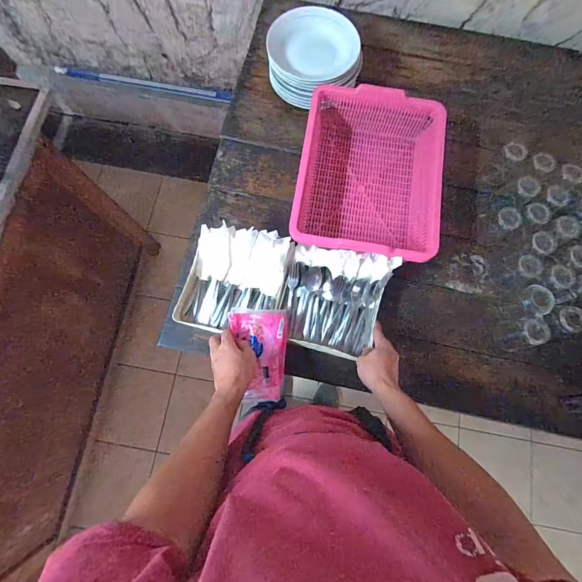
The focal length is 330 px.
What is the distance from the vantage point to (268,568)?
9.37 inches

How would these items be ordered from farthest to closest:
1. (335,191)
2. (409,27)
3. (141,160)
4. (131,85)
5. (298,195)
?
(141,160)
(131,85)
(409,27)
(335,191)
(298,195)

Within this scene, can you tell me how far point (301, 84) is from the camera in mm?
829

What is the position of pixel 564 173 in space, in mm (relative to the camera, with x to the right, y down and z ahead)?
(638, -275, 758)

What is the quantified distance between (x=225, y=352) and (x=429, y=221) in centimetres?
49.7

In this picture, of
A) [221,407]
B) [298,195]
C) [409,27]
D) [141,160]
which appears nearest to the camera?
[221,407]

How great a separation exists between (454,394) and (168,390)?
1094 mm

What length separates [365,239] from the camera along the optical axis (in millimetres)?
786

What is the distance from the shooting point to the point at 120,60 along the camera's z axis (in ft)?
4.59

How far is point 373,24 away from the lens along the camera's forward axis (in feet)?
3.35

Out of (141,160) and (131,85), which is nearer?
(131,85)

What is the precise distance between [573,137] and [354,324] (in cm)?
91.8

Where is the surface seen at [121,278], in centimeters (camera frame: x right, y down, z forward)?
(-66.0, -5.0, 128.2)

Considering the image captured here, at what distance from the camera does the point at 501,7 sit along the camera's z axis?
0.91 metres

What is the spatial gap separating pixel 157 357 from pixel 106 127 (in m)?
1.26

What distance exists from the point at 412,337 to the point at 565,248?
0.38 m

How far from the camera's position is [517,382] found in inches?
29.14

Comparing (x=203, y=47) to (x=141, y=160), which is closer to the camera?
(x=203, y=47)

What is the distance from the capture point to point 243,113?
87.1 cm

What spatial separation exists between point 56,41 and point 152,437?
1682 mm

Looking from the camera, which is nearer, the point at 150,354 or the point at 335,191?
the point at 335,191

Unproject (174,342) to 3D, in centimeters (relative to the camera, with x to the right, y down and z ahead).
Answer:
(-26.3, 11.3, 74.7)

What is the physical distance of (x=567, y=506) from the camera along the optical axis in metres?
1.34
